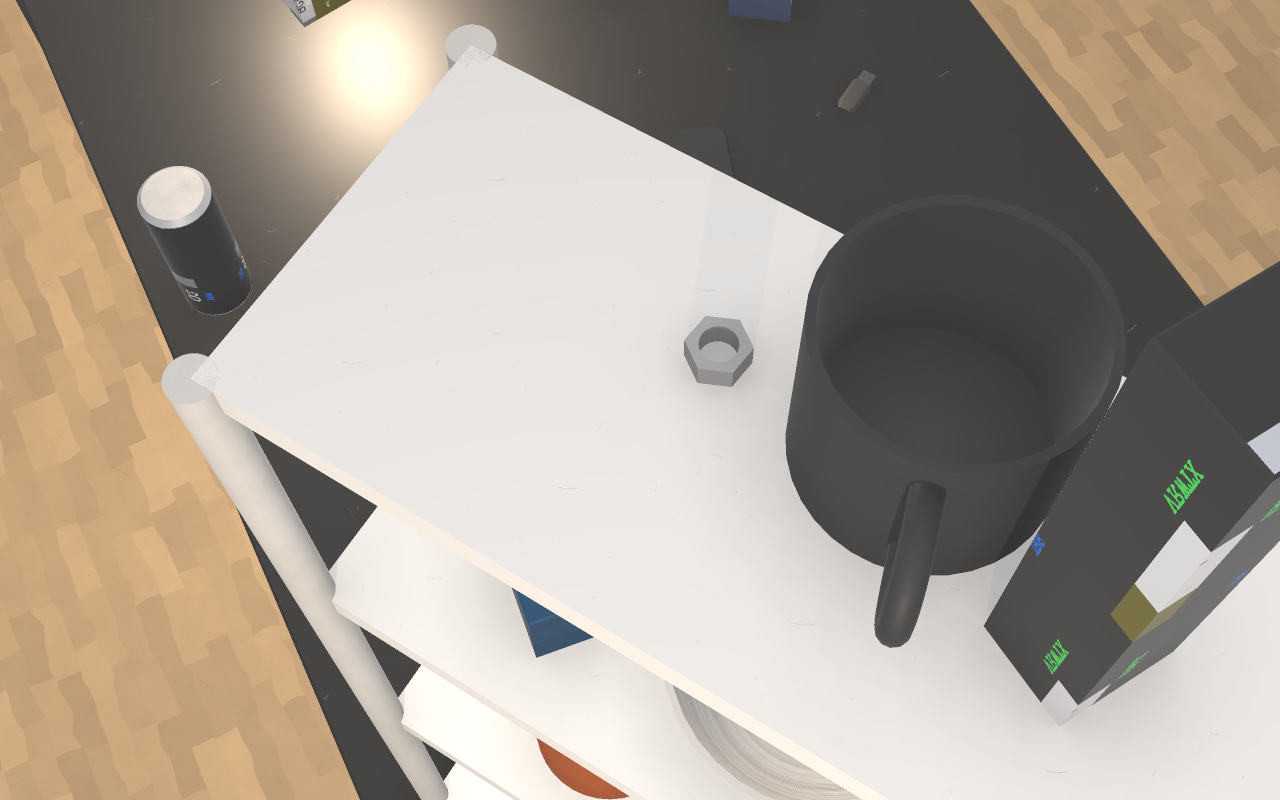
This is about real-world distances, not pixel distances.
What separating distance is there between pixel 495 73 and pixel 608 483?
0.164m

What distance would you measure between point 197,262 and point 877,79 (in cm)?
57.7

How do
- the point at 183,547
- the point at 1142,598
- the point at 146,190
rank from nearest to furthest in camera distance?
the point at 1142,598 → the point at 146,190 → the point at 183,547

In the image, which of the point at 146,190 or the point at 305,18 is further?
the point at 305,18

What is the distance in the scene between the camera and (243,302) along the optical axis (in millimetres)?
1239

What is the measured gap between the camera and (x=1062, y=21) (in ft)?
7.094

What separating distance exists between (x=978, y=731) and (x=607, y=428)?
0.476ft

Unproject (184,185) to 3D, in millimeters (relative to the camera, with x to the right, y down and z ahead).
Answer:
(-326, -154, 1132)

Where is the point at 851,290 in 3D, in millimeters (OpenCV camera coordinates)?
(63, -33, 471)

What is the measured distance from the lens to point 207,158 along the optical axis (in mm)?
1305

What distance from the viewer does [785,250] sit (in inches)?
20.79

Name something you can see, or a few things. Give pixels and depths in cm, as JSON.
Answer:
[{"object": "box", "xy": [1155, 507], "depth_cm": 34.0}, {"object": "can", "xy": [195, 239], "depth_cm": 114.1}]

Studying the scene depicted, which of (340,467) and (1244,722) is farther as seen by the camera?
(340,467)

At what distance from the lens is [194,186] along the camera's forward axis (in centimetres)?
113.2

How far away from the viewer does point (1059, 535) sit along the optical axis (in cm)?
39.0

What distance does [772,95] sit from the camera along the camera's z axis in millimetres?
1326

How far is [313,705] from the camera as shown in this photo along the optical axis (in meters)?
1.753

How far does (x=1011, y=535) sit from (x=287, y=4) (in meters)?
1.067
